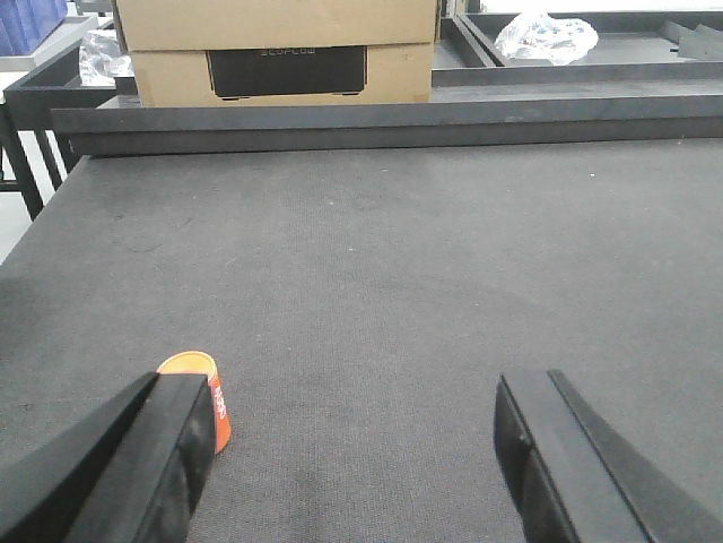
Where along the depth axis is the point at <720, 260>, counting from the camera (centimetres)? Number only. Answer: 66.1
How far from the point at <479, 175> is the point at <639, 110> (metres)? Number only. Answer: 0.296
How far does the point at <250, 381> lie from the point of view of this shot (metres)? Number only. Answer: 0.503
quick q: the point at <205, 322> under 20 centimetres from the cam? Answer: Nope
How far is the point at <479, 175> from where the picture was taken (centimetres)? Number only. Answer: 82.5
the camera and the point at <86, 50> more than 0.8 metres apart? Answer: Yep
